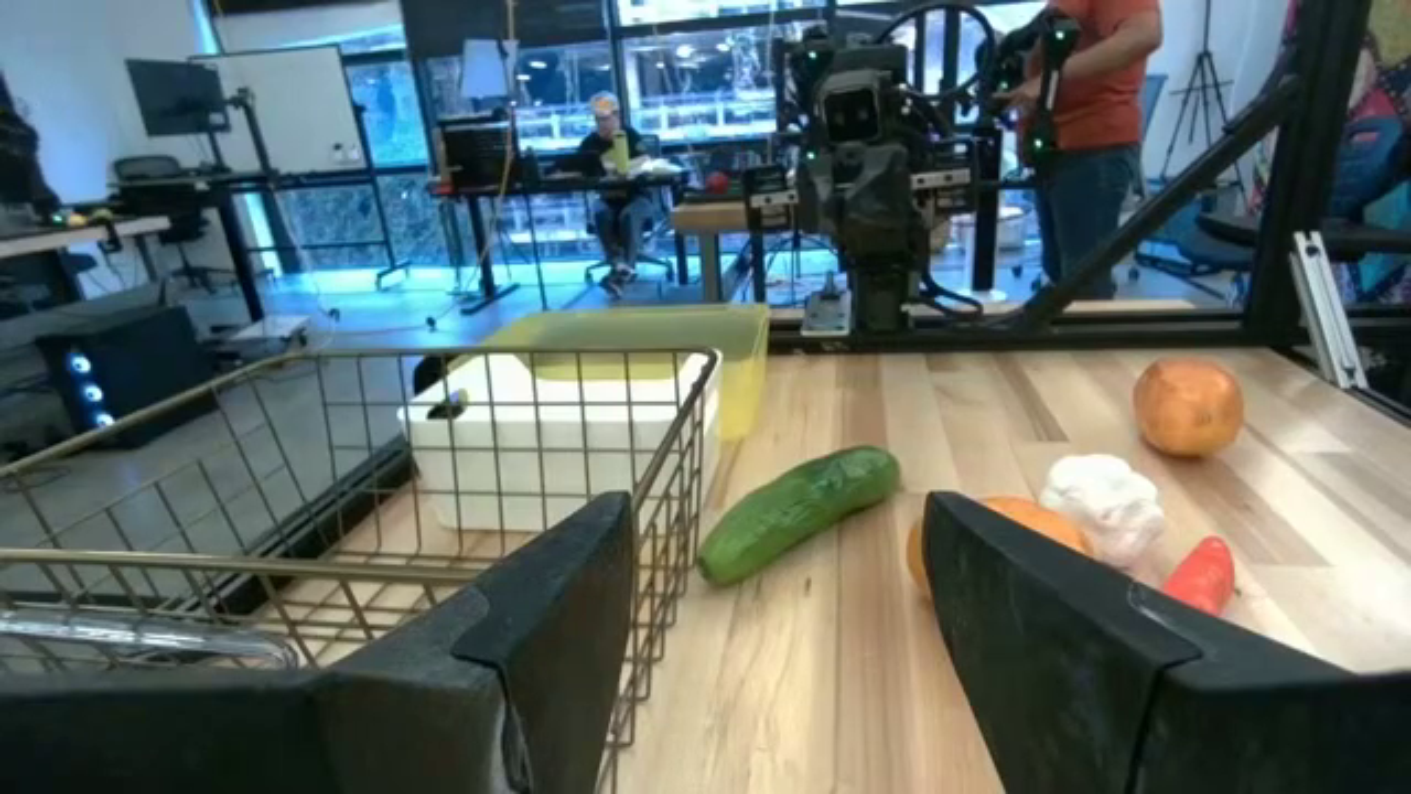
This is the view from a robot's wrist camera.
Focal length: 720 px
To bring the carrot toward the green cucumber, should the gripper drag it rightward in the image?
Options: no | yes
no
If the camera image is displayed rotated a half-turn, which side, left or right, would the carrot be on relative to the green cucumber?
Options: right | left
left
